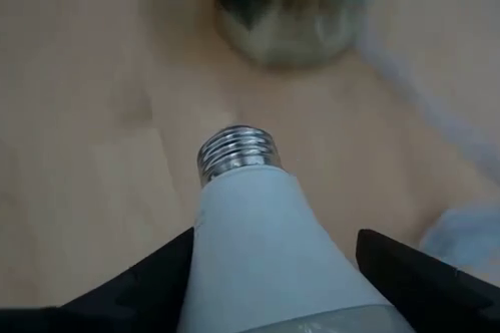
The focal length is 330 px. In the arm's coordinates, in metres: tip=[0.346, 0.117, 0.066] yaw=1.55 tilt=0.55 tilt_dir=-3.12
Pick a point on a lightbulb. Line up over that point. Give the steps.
Lightbulb: at (269, 262)
Going straight down, the gripper lands at: (281, 237)
Offset right in the image ~ -0.005 m
Offset up in the image ~ -0.006 m
Image right, in the arm's axes = (cos(yaw), sin(yaw)) = (cos(1.55), sin(1.55)) = (0.021, 1.000)
Image up, in the arm's axes = (-sin(yaw), cos(yaw)) = (-1.000, 0.021)
Move = offset right * image right + offset up * image up = -0.005 * (0.021, 1.000) + (-0.006) * (-1.000, 0.021) = (0.006, -0.005) m
Goal = tip + move = (0.346, 0.117) + (0.006, -0.005) = (0.352, 0.112) m
Length of the move = sqrt(0.006**2 + (-0.005)**2) = 0.008 m
Already lined up (within 0.02 m)? 0.008 < 0.02, so yes
